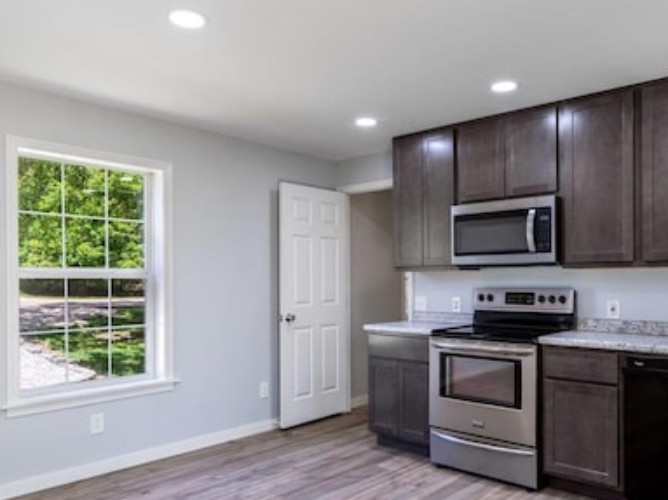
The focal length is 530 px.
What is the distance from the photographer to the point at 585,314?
135 inches

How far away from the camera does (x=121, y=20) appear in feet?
8.32

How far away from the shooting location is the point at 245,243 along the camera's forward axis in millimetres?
4486

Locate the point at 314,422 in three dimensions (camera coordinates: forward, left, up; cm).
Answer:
(470, 16, -154)

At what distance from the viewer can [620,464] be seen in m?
2.71

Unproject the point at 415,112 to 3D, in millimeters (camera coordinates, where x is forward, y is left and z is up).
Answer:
(3721, -580, 946)

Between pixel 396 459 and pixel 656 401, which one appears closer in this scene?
pixel 656 401

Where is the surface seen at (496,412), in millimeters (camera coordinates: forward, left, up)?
(3191, -1015, -1012)

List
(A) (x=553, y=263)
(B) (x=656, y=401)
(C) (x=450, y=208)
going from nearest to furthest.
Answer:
1. (B) (x=656, y=401)
2. (A) (x=553, y=263)
3. (C) (x=450, y=208)

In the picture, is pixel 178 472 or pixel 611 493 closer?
pixel 611 493

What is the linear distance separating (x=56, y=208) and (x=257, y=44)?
1.82m

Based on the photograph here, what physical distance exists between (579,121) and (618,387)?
5.42 feet

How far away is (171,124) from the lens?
411 centimetres

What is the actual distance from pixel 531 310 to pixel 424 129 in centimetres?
159

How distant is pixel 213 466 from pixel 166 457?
0.44 metres

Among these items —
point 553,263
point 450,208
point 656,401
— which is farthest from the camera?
point 450,208

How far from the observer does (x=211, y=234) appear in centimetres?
427

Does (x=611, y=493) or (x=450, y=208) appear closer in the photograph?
(x=611, y=493)

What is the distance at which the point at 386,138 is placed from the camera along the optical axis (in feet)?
14.5

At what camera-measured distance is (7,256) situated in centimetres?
332

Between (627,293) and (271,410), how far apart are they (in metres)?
2.95

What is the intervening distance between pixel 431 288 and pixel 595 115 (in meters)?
1.86

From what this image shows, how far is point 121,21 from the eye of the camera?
8.37 ft
